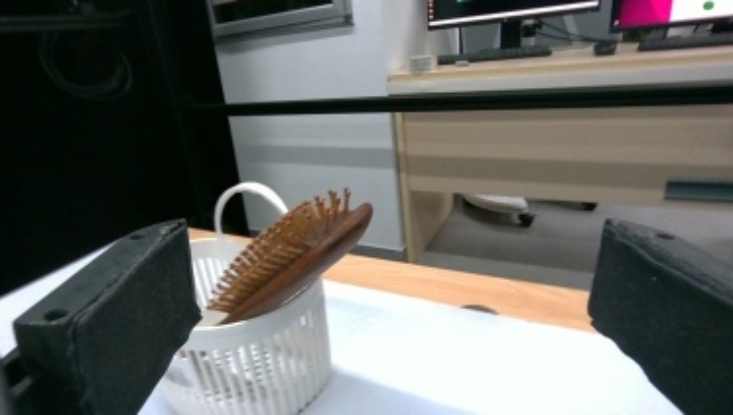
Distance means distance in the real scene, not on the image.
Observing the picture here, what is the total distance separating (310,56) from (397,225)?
696mm

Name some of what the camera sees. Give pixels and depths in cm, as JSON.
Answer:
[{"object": "hairbrush", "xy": [290, 250], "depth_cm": 24.7}, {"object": "basket", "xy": [251, 364], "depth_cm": 28.0}]

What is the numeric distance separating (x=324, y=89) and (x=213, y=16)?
0.538 m

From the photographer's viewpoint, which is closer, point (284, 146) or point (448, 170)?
point (448, 170)

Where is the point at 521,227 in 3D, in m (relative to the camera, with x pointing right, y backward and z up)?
(0.679, -1.910, -0.087)

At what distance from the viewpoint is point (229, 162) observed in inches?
62.73

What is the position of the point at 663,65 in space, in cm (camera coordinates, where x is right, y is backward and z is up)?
(73.6, -108.4, 35.3)

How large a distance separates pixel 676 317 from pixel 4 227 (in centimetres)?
160.9

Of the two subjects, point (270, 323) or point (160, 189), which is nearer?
point (270, 323)

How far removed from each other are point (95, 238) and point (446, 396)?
1.512 m

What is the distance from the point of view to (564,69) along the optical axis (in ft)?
3.931

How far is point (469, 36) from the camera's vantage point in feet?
6.597

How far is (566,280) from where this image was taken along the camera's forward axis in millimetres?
1514

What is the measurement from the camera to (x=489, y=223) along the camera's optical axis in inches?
77.42

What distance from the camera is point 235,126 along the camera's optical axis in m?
1.757

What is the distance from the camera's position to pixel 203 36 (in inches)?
56.75

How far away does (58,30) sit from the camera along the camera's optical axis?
4.100 feet
